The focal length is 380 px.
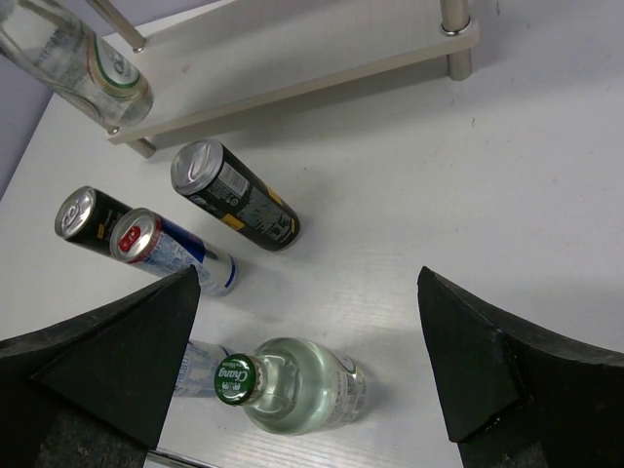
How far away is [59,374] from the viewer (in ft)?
0.236

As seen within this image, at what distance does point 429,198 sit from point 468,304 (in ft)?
0.969

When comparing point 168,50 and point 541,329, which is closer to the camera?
point 541,329

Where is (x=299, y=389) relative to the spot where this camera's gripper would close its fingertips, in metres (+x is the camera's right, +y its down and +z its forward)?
(-0.007, 0.076, 0.081)

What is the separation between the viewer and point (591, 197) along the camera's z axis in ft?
1.077

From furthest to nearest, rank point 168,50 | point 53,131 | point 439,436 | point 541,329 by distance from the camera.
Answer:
point 53,131, point 168,50, point 439,436, point 541,329

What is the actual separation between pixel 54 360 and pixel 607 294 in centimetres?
35.7

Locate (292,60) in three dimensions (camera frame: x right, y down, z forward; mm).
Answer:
(-33, -201, 447)

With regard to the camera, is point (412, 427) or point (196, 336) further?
point (196, 336)

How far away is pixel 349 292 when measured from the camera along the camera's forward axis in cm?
38.1

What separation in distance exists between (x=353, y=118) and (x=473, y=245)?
0.212 meters

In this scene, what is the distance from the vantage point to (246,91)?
45.9cm

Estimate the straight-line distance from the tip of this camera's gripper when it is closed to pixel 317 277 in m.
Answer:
0.253

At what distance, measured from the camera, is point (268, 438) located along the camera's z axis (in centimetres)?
35.7

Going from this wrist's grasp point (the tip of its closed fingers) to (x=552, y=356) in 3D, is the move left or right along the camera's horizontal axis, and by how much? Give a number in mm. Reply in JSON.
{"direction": "right", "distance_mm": 47}

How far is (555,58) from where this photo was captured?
0.391 meters

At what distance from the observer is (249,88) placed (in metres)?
0.459

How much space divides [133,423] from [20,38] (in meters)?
0.369

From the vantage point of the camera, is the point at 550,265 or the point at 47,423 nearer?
the point at 47,423

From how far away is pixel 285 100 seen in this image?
1.702ft

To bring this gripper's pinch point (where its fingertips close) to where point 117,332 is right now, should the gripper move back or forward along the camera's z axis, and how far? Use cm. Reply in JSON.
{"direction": "back", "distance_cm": 5.8}

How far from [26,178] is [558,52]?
86.3cm

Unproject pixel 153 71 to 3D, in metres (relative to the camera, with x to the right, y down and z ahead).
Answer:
(-0.243, -0.234, 0.555)

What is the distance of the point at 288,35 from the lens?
0.468 metres

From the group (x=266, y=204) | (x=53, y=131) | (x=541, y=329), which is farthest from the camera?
(x=53, y=131)

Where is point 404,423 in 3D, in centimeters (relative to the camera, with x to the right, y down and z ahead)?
(7.0, 16.0, 31.8)

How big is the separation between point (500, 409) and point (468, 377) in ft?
0.057
